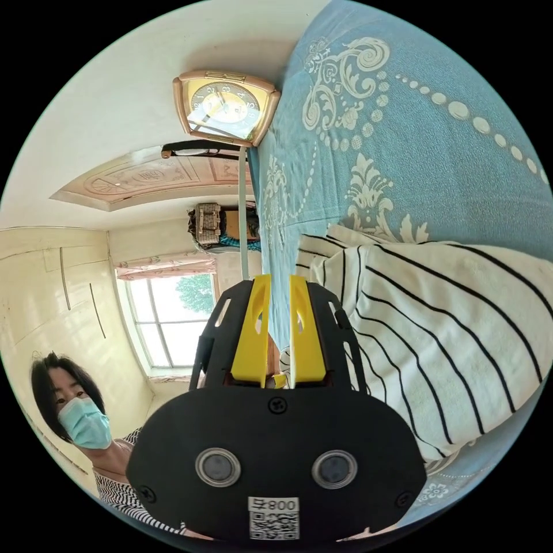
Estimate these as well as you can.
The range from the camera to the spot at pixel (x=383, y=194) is 12.7 centimetres.
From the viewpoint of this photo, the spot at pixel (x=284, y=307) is 47.2 centimetres away.
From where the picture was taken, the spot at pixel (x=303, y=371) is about 6.0 centimetres away.
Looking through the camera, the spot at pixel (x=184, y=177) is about 113.4 centimetres away.
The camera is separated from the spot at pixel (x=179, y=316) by 292.8 centimetres.
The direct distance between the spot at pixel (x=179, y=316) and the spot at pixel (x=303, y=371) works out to 360.9 centimetres.
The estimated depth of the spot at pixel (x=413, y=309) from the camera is 10.1 centimetres.
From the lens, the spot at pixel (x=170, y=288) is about 273.3 centimetres away.
